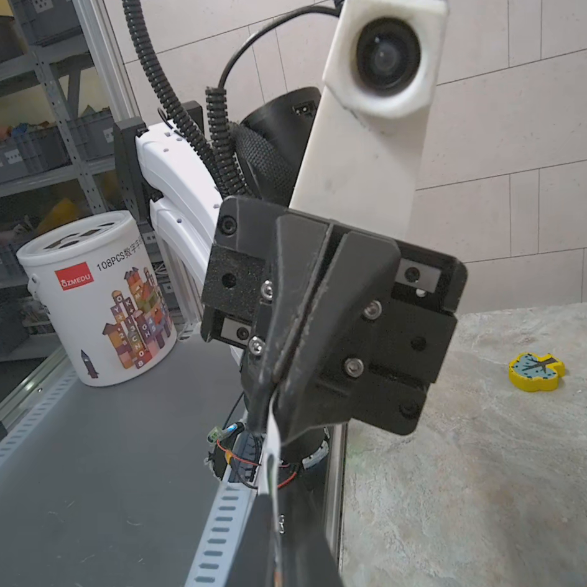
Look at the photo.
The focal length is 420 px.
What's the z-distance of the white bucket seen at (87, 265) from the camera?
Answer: The white bucket seen at (87, 265) is at a depth of 24.0 inches.
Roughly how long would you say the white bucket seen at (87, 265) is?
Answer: A ruler laid along the white bucket seen at (87, 265) would read about 10.5 inches.
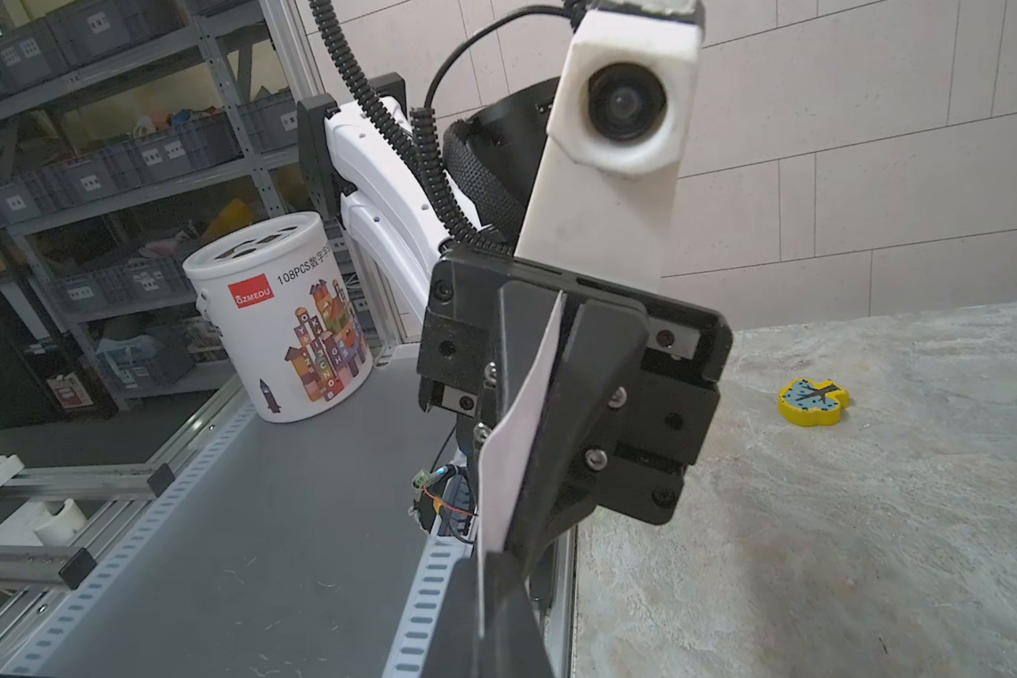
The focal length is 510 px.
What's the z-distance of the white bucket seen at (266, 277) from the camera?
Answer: The white bucket seen at (266, 277) is at a depth of 24.5 inches.
